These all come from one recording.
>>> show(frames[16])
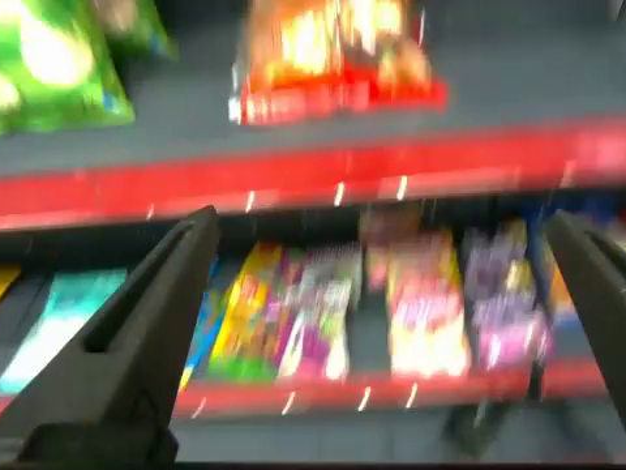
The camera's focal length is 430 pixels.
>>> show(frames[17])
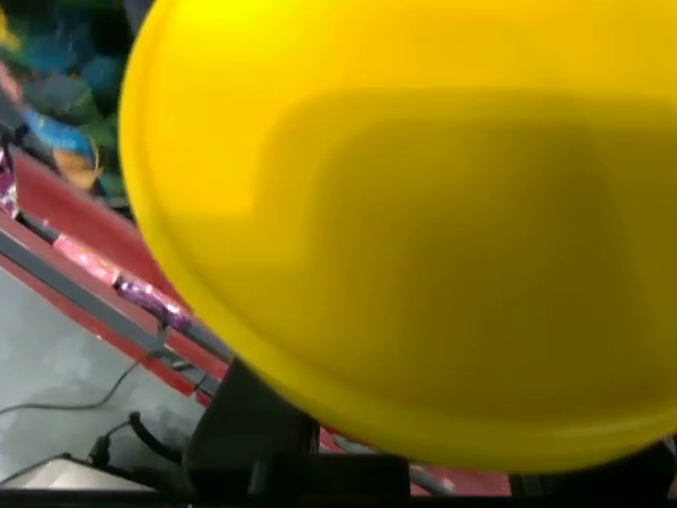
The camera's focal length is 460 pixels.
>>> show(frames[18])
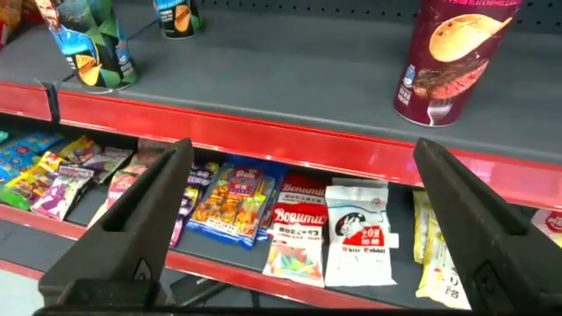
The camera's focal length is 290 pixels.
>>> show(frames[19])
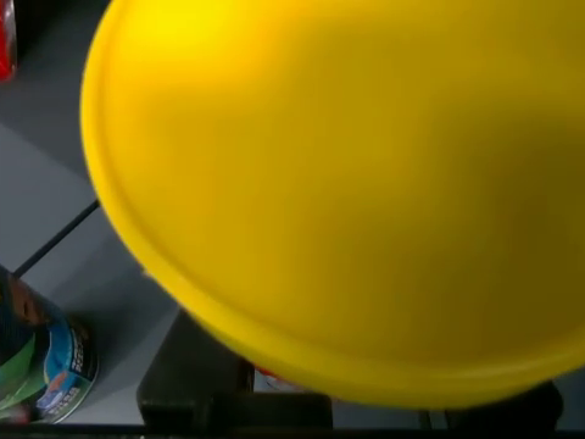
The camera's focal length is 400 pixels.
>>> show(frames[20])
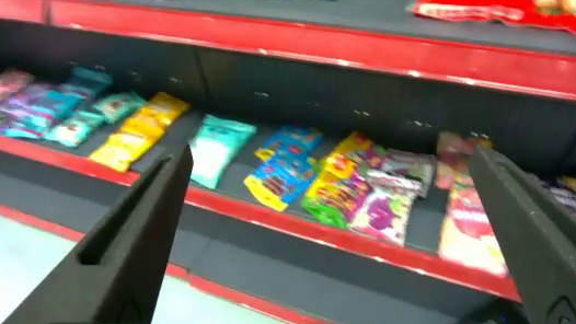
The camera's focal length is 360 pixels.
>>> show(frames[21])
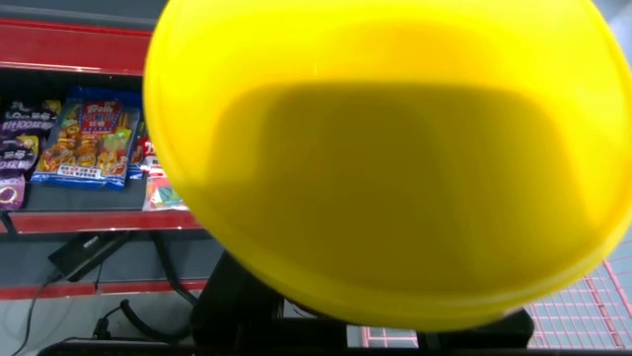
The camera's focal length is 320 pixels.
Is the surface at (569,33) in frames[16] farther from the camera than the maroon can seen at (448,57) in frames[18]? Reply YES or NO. YES.
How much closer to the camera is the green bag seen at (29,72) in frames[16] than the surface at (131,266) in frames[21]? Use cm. 55.3 cm.
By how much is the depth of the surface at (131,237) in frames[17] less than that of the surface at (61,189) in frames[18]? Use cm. 45.9 cm.
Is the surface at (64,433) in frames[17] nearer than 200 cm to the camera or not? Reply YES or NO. YES.
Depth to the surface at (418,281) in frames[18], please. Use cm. Around 57.5 cm.
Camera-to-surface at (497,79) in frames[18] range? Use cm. Around 33.5 cm.
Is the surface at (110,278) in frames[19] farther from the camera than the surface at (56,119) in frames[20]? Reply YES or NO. NO.
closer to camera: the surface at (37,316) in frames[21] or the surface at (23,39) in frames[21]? The surface at (23,39) in frames[21].
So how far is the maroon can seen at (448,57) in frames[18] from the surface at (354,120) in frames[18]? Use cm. Around 9.2 cm.
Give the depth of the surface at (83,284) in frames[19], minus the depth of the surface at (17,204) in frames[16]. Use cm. -10.0 cm.
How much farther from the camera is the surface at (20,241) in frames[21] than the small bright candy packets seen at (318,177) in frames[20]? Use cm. 16.3 cm.
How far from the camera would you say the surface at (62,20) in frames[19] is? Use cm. Around 40.3 cm.
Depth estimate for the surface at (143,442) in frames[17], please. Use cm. Around 103.1 cm.
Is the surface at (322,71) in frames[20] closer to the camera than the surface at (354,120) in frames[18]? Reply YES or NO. NO.
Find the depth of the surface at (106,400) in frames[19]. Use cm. Around 22.8 cm.
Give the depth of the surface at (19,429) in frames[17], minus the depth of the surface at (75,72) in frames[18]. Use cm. 73.6 cm.
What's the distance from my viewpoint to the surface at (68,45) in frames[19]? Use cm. Around 38.9 cm.
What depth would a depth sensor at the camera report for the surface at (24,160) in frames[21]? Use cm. Around 62.2 cm.
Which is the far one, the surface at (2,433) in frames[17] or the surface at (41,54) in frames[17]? The surface at (2,433) in frames[17].
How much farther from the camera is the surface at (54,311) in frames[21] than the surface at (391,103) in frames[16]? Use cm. 57.8 cm.
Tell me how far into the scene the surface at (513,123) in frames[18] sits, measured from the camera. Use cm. Around 27.6 cm.
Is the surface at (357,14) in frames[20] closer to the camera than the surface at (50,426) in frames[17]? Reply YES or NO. YES.
